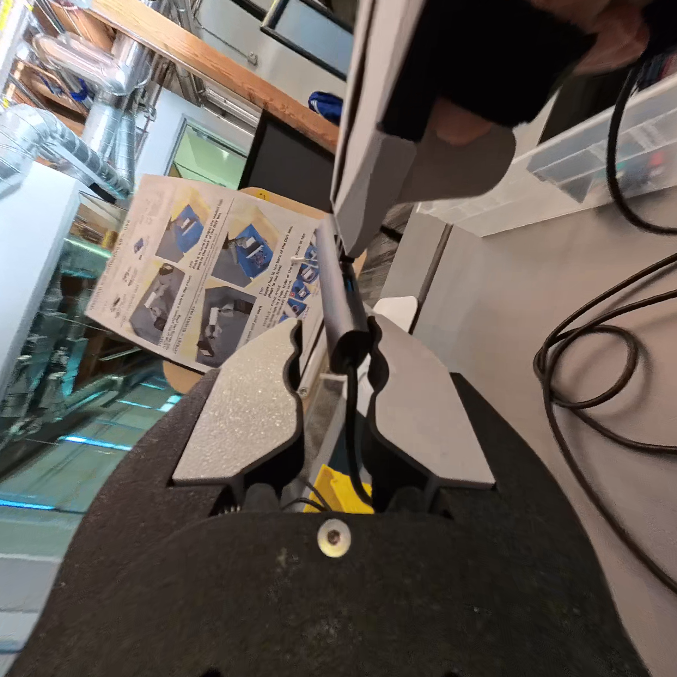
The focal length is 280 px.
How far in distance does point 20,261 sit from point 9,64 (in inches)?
48.54

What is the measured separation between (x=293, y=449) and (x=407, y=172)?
93mm

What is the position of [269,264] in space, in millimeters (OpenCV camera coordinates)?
(-107, -115, 440)

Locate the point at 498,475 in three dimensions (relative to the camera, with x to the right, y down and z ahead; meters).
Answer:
(0.036, 0.031, 0.064)

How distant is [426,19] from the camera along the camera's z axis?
64 millimetres

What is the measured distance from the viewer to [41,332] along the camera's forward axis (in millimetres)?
2860

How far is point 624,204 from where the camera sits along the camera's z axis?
20.7cm

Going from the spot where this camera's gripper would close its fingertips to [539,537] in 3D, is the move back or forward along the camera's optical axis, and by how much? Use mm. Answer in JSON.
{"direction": "back", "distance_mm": 91}

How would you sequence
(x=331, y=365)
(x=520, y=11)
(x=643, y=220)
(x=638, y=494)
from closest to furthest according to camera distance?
(x=520, y=11)
(x=331, y=365)
(x=638, y=494)
(x=643, y=220)

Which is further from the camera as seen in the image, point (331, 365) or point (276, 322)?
point (276, 322)

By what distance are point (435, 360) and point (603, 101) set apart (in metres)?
0.29

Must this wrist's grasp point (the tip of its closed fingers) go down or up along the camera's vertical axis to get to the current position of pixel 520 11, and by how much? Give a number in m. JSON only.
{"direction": "up", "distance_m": 0.069}

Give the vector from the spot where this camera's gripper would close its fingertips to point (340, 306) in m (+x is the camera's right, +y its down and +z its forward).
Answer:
(0.002, -0.005, -0.021)

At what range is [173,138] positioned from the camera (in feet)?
11.12

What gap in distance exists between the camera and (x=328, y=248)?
0.521ft

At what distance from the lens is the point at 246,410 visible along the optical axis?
0.08 meters

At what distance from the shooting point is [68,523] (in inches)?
120.85

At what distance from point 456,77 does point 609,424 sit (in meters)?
0.25

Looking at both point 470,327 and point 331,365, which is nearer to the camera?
point 331,365

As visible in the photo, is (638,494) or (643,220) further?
(643,220)

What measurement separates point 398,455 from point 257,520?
33 millimetres

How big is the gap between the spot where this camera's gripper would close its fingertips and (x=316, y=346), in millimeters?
290

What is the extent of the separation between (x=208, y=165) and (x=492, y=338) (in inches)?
203.04

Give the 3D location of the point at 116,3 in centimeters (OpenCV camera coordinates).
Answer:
(-163.1, -246.0, 208.7)

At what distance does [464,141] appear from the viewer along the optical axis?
91 mm

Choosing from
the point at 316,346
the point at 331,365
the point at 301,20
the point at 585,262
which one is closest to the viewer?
the point at 331,365

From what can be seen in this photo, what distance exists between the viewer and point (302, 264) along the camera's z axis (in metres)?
0.44
